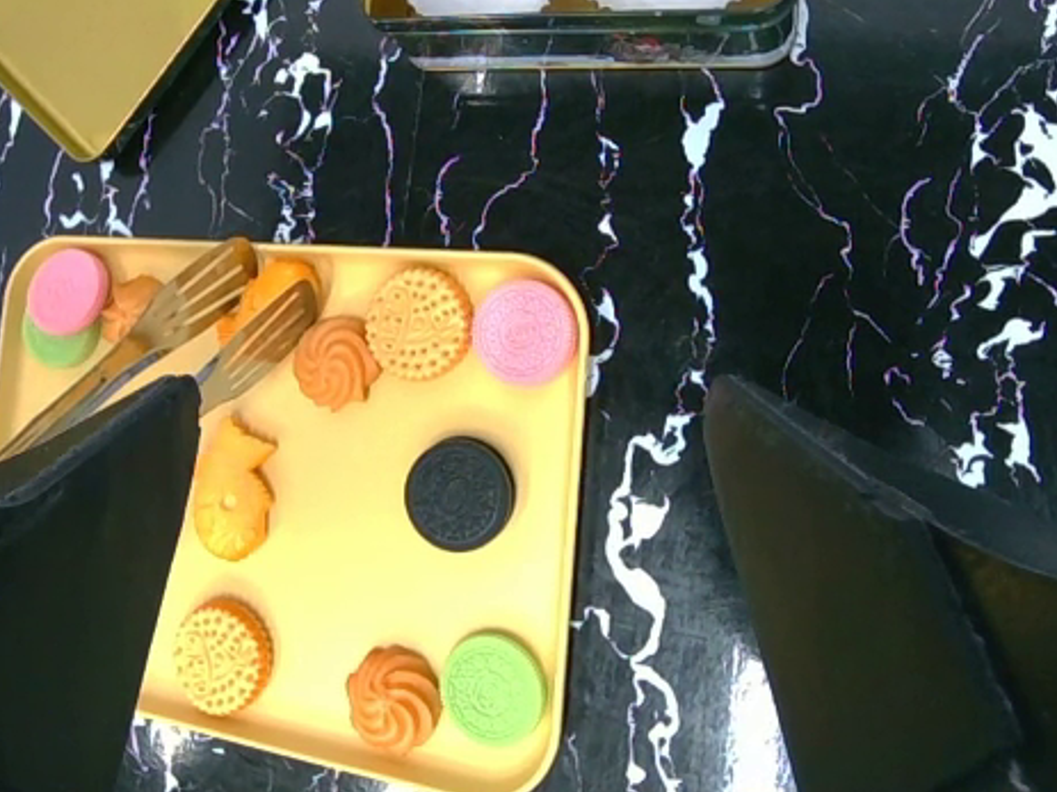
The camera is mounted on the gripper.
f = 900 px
**Question:** A vertical line sweeps across the photo from left to right. Which does it reach last, the orange cookie at (224, 642) or the pink disc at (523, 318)?
**Answer:** the pink disc

**Question:** From the camera's view, which side of the pink disc should you push, right or left, to slide it away from the orange cookie at (224, 642)?
**Answer:** left

